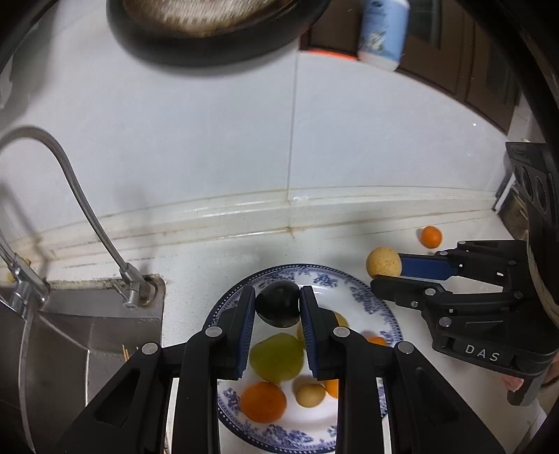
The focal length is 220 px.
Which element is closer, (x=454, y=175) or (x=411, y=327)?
(x=411, y=327)

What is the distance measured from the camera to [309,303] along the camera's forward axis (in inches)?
4.04

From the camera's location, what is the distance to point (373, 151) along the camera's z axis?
0.270 m

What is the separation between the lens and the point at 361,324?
21.7 cm

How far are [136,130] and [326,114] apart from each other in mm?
224

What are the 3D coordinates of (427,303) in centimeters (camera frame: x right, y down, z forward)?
(8.5, 3.8, 9.6)

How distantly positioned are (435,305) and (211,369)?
11.2cm

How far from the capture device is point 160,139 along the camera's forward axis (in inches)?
7.97

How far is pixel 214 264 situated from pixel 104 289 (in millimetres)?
189

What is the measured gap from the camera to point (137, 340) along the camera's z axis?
0.203 meters

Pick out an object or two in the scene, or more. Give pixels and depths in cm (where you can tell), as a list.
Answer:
- blue-patterned plate (353,282): 24.8 cm
- sink (70,324)
- dark plum (278,303): 11.6 cm

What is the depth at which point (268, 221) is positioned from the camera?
310 mm

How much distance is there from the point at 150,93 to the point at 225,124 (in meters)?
0.096

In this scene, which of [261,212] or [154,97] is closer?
[154,97]

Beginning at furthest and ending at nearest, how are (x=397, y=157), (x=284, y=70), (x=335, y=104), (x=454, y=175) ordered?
(x=454, y=175)
(x=397, y=157)
(x=335, y=104)
(x=284, y=70)

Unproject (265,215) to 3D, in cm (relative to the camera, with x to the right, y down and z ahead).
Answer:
(-1.6, -3.0, 30.2)

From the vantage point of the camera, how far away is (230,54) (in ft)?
0.469

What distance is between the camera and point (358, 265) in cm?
28.4
